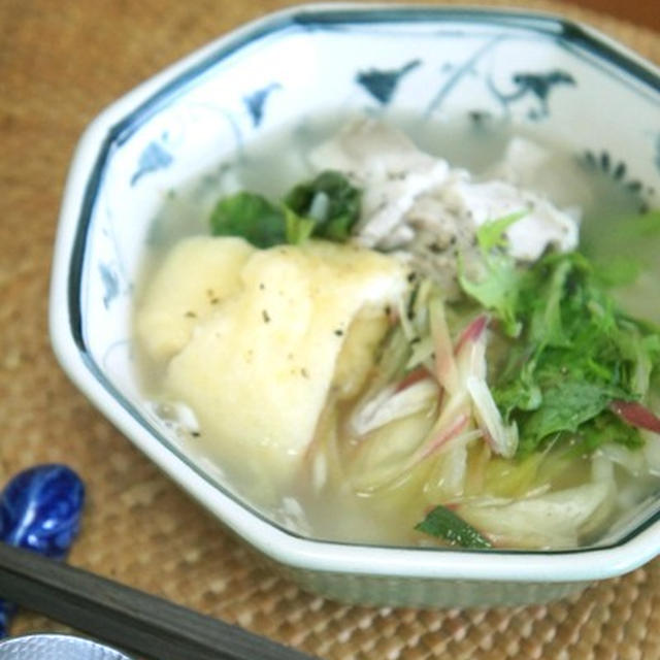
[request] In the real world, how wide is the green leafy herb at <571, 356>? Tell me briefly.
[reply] Roughly 4.3 centimeters.
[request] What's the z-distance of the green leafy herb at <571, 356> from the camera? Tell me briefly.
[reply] Maybe 41.1 centimeters.
